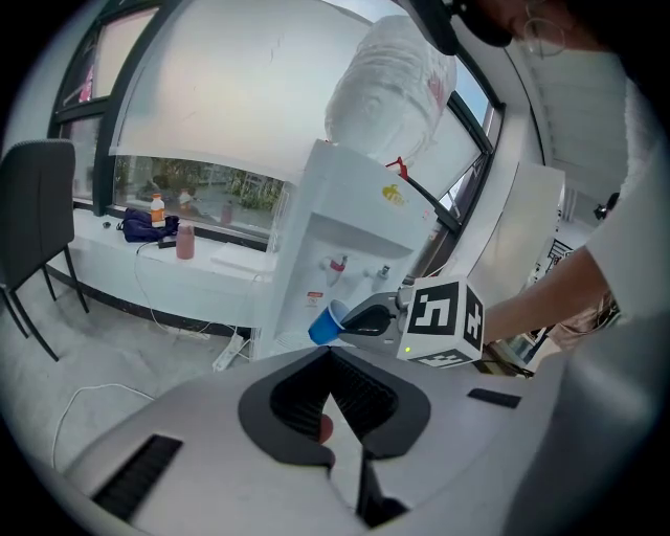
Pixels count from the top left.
1. So how far away from us is point (449, 166) in this picture?
around 38.9 inches
2. depth of point (363, 271)
around 13.2 inches
3. i need the depth for point (334, 163)
around 7.2 inches
4. Depth check: is point (262, 175) in front of point (264, 211) from the camera's point of view? Reply YES or NO.
YES
